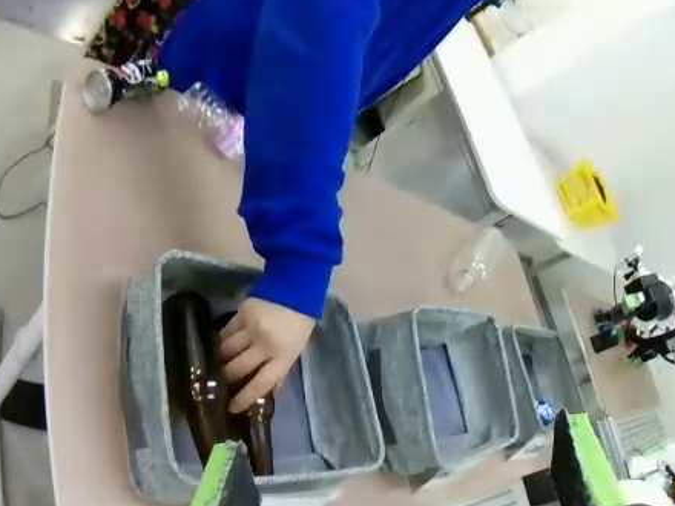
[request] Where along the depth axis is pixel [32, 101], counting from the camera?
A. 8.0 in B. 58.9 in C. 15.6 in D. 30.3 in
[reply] B. 58.9 in
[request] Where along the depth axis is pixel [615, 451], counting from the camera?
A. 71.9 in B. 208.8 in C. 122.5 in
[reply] A. 71.9 in
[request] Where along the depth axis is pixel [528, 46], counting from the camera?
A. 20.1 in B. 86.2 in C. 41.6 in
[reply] B. 86.2 in
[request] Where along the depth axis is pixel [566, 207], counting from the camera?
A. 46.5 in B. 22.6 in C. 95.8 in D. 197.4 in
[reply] C. 95.8 in
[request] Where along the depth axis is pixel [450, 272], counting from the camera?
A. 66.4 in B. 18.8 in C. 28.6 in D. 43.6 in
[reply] D. 43.6 in
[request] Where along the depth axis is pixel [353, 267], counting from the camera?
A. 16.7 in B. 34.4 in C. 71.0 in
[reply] B. 34.4 in
